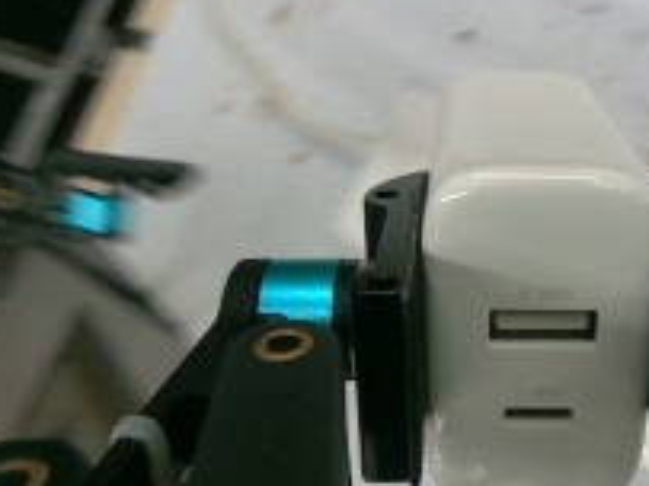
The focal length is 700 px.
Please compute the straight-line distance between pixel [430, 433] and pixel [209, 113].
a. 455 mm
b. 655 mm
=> a
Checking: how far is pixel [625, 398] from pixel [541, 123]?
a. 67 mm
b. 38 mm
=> b
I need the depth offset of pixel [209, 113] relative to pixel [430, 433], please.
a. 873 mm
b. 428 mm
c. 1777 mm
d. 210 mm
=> b
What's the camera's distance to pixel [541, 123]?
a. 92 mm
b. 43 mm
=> a
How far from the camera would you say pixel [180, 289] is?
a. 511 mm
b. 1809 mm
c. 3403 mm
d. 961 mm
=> a
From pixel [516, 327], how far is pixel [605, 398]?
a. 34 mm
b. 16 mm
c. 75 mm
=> b
